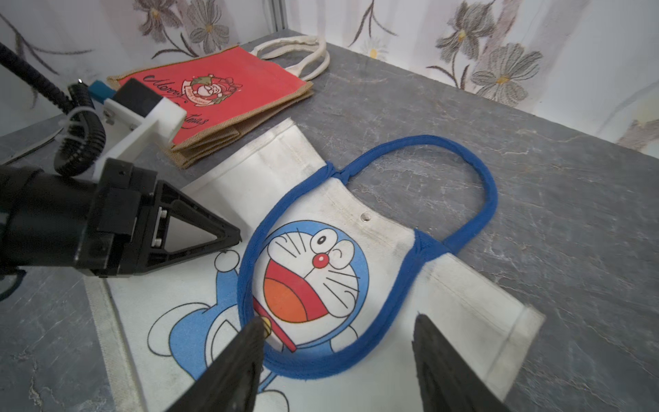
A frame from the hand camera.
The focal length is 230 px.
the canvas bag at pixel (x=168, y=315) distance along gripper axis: 77 millimeters
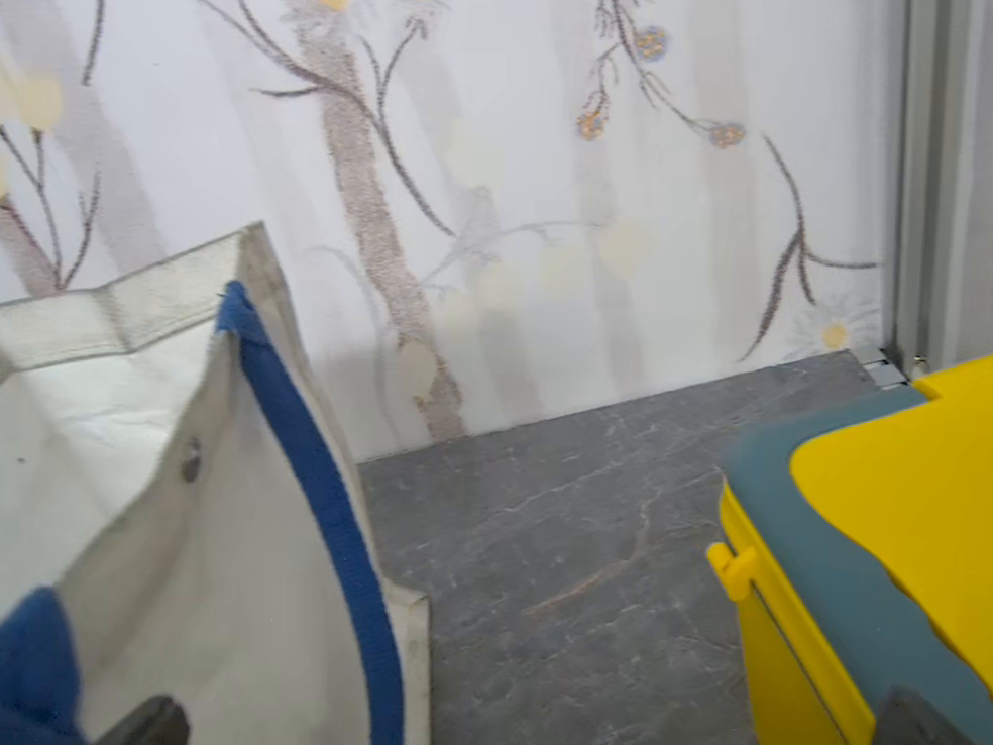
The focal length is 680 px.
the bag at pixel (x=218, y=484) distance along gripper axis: 104 millimeters
